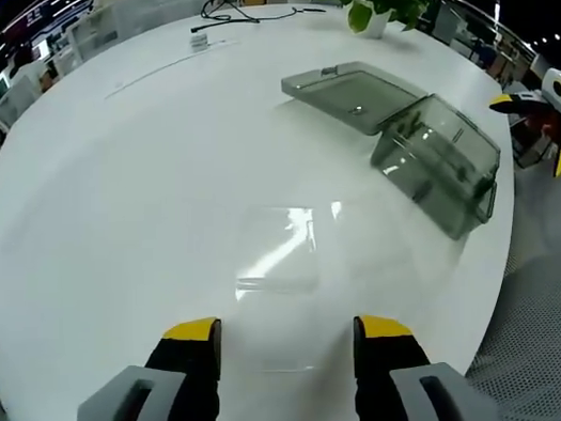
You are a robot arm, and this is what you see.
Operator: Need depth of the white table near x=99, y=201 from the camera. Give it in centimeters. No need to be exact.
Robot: About 16 cm from the camera.
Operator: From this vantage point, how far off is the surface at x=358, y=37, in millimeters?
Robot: It's about 479 mm away.
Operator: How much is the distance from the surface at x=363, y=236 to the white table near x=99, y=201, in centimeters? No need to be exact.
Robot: Close to 23 cm.
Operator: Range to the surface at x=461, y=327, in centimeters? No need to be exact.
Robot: It's 12 cm away.
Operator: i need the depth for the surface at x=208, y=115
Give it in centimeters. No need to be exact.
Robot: Approximately 22 cm.
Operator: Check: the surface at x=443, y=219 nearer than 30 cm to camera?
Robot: Yes.
